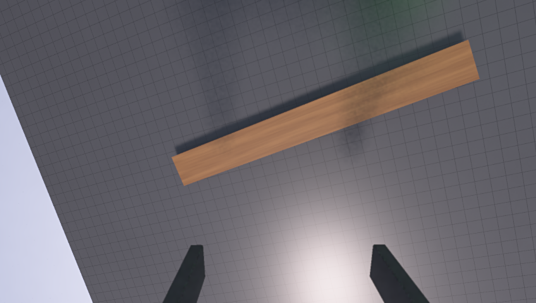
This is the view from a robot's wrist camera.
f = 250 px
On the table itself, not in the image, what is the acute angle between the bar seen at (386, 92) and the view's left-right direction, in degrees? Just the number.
22

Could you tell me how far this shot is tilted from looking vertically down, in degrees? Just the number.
14

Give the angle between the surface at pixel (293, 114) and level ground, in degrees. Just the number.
0

